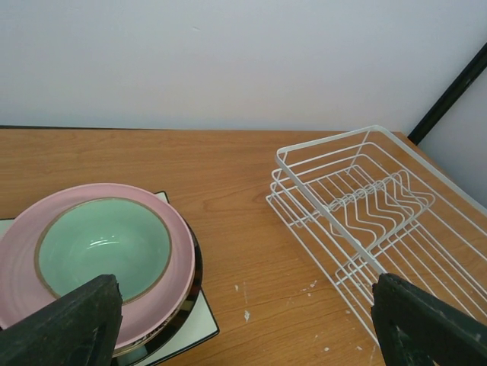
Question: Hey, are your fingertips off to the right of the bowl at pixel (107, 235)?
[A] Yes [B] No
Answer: [A] Yes

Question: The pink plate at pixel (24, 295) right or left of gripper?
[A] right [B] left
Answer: [B] left

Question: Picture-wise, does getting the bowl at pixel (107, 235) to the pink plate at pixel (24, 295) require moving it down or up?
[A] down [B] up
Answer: [A] down

